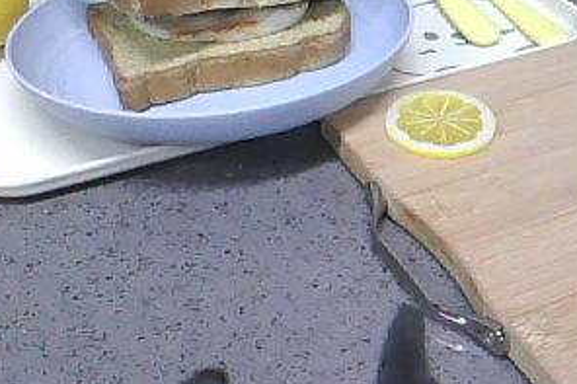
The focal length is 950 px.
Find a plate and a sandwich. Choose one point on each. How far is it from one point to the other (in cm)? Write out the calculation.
Plate: pixel (57, 61), depth ~ 55.5 cm
Sandwich: pixel (195, 16), depth ~ 51.7 cm
Offset in the image plane ~ 8.7 cm
Depth offset = 55.5 - 51.7 = 3.8 cm
Total distance = sqrt(offset in the image plane**2 + depth offset**2) = sqrt(8.7**2 + 3.8**2) = 9.5 cm
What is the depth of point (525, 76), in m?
0.532
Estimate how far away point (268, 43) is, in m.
0.516
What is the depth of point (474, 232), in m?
0.429
